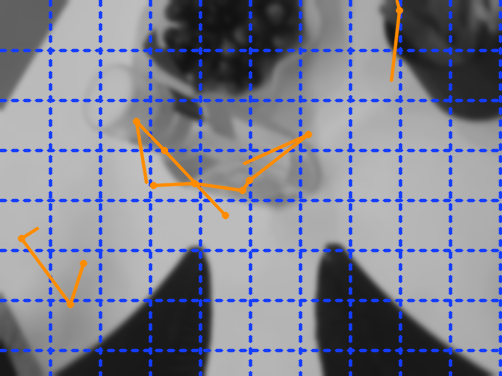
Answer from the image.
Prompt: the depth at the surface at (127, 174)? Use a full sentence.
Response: The surface at (127, 174) is at a depth of 21.2 in.

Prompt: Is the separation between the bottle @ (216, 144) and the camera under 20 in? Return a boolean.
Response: True

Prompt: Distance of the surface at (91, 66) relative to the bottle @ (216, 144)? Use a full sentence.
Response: As the crow flies, the bottle @ (216, 144) to the surface at (91, 66) is 15.9 in.

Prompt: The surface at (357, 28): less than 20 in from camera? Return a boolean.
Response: True

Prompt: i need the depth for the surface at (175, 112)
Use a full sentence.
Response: The surface at (175, 112) lies at roughly 10.6 in from the camera.

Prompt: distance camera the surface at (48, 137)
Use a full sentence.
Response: The surface at (48, 137) is at a depth of 25.5 in.

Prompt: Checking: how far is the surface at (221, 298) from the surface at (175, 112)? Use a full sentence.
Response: Measured point to point, the surface at (221, 298) and the surface at (175, 112) are 8.6 in apart.

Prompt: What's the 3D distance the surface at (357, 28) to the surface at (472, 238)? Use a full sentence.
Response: The Euclidean distance from the surface at (357, 28) to the surface at (472, 238) measures 8.0 in.

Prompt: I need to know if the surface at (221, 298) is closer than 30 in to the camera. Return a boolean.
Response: True

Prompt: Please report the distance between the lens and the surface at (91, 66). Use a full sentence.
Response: From the look of it, the surface at (91, 66) is 24.6 in from the camera.

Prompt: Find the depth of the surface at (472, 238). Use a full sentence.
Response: Relative to the camera, the surface at (472, 238) sits at a depth of 12.7 in.

